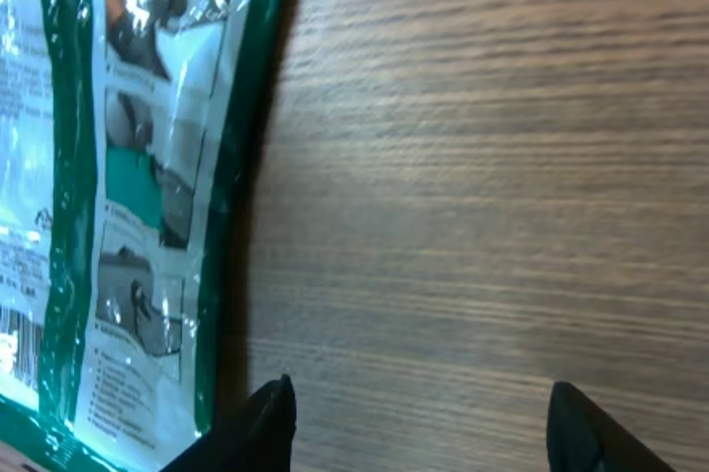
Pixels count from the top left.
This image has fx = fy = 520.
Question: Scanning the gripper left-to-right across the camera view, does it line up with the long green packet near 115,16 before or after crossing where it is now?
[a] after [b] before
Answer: b

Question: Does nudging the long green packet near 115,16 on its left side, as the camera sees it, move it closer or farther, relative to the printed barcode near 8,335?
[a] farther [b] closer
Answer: a

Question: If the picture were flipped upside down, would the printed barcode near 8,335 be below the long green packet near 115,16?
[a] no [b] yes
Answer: a

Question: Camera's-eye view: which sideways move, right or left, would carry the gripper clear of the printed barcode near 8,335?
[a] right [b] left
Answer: a

